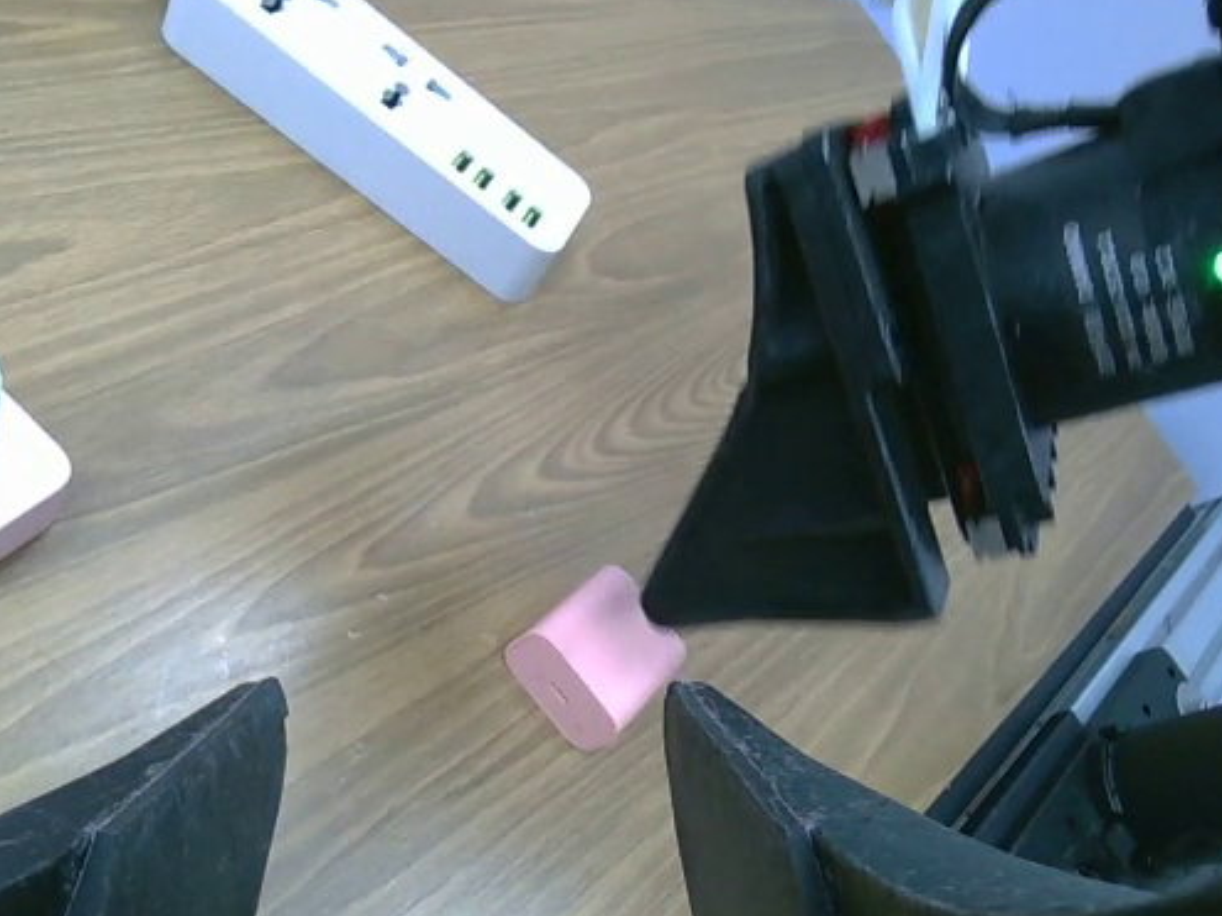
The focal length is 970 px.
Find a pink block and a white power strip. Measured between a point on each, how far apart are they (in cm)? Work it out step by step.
Pink block: at (596, 660), depth ≈ 29.1 cm
White power strip: at (312, 60), depth ≈ 32.4 cm
Offset across the image ≈ 22.1 cm
Depth offset = 32.4 − 29.1 = 3.3 cm
Distance = √(offset across the image² + depth offset²) = √(22.1² + 3.3²) = 22.3 cm
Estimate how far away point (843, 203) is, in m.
0.171
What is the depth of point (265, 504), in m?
0.289
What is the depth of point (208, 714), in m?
0.126
